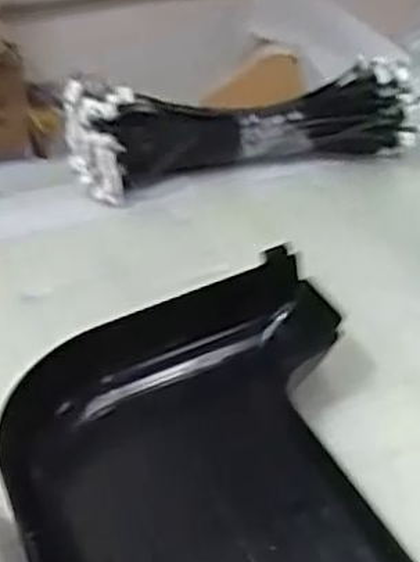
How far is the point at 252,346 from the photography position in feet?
1.49

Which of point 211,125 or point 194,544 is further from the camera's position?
point 211,125

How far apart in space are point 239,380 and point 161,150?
0.23 metres

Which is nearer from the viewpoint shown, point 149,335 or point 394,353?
point 149,335

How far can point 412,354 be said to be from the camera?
0.48m

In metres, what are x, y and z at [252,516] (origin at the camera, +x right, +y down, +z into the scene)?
(0.020, 0.107, 0.368)

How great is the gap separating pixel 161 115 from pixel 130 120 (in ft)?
0.08

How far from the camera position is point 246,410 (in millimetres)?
440

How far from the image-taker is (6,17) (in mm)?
1884

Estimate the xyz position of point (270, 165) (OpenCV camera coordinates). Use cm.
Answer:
(4.7, -8.8, 65.4)

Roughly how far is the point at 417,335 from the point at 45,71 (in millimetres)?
1795

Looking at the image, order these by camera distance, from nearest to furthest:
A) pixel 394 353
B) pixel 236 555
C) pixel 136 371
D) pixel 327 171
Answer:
pixel 236 555
pixel 136 371
pixel 394 353
pixel 327 171

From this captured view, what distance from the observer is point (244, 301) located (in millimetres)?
452

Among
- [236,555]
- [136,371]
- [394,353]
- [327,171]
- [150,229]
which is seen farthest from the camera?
[327,171]

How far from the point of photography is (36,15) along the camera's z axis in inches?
75.71

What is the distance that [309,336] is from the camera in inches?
18.18

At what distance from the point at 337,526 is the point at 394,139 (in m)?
0.38

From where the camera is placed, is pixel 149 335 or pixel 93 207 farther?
pixel 93 207

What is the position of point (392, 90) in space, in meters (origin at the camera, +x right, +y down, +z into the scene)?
(0.140, -0.144, 0.656)

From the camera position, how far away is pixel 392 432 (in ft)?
1.43

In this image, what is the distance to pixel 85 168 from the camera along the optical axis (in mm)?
608

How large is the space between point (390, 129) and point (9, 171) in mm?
292

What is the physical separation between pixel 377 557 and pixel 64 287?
0.27 metres
